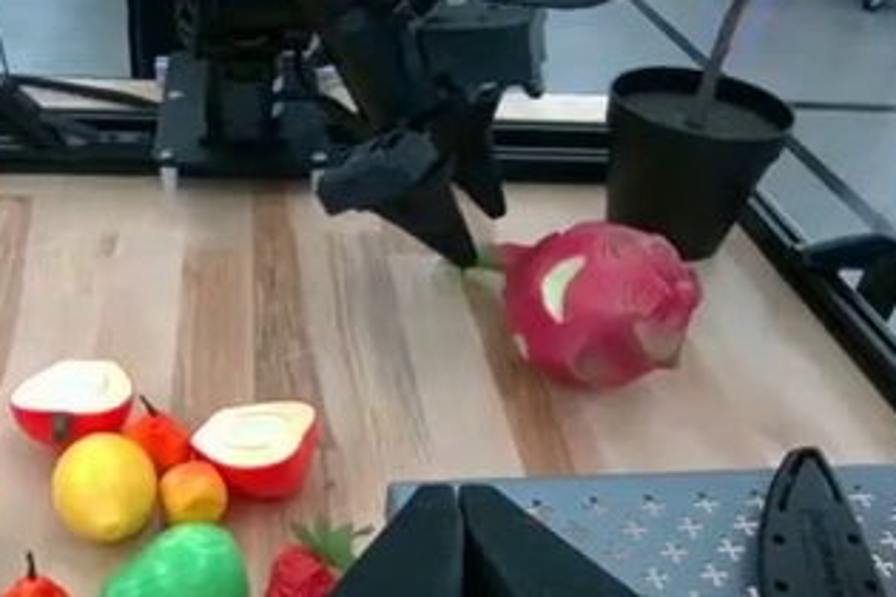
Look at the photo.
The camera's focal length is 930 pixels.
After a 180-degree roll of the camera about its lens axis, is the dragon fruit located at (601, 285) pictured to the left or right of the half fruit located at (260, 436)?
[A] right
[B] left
[B] left
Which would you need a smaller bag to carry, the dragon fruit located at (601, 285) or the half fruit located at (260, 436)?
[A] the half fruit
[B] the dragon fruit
[A] the half fruit
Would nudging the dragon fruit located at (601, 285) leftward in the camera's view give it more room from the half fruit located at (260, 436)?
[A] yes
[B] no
[B] no
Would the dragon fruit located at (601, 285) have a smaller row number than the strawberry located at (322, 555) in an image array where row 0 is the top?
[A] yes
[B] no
[A] yes
